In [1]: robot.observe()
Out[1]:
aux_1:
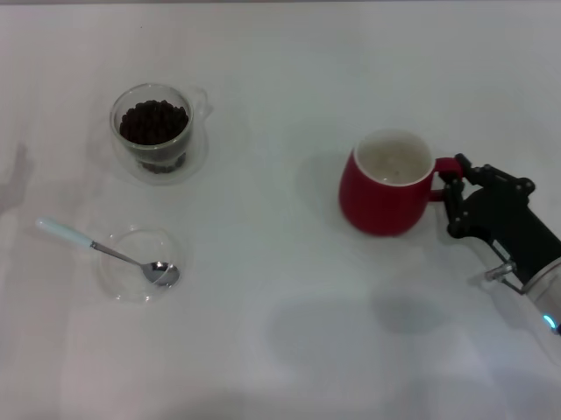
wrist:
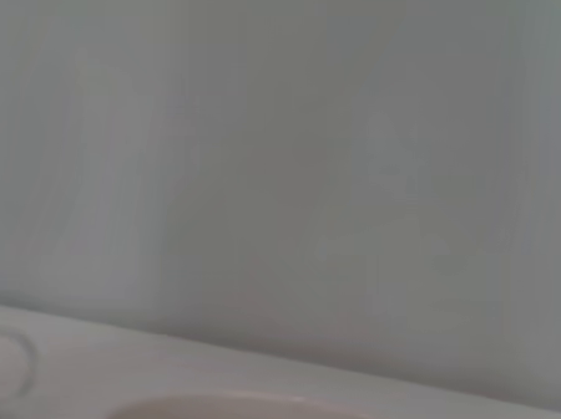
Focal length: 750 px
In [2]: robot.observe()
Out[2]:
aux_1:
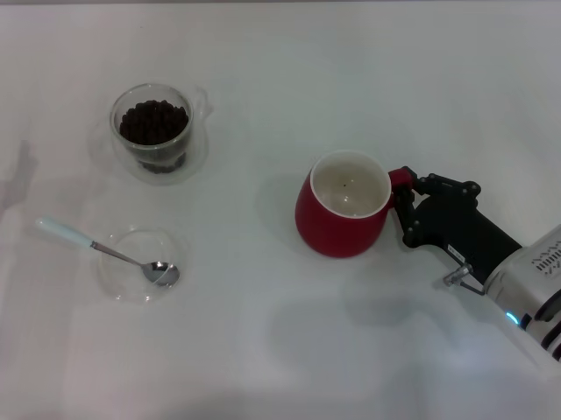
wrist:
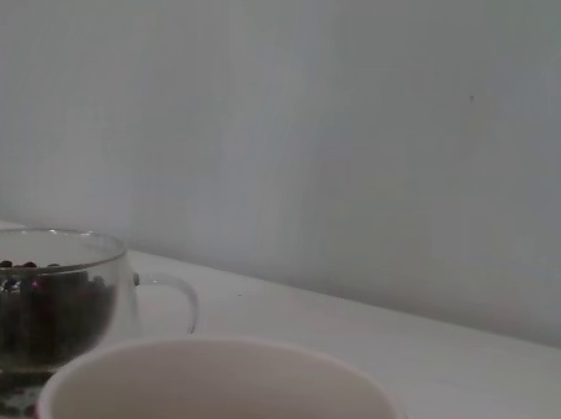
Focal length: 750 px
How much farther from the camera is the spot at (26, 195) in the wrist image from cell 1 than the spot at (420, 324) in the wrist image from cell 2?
11.1 centimetres

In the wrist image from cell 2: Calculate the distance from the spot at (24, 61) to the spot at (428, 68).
35.8 centimetres

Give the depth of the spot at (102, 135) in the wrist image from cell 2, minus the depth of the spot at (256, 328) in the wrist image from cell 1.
8.4 centimetres

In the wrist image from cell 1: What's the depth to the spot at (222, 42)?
52.1 centimetres

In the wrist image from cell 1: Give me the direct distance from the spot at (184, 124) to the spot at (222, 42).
6.4 centimetres

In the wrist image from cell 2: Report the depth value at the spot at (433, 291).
51.3 centimetres

